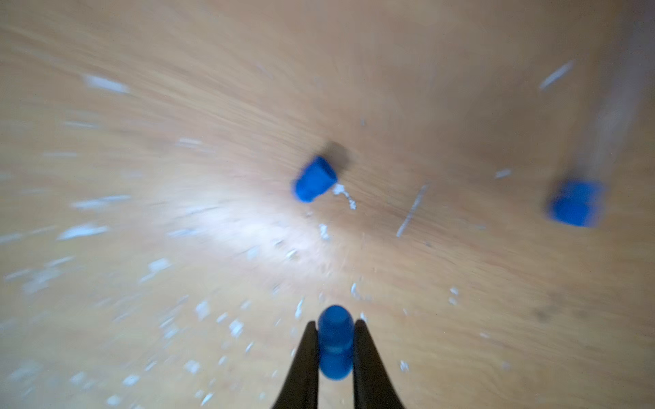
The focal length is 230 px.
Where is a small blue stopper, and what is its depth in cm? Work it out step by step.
Pixel: (576, 205)
Endpoints: (572, 225), (580, 180)
Span in pixels = √((580 − 572)² + (225 − 180)²) = 46 px
Real span ≈ 2.2 cm
Depth = focal length × real span ÷ span in pixels = 230 × 2.2 ÷ 46 = 11.0 cm
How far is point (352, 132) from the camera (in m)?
0.113
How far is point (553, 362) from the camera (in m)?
0.164
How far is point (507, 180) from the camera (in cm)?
12.1
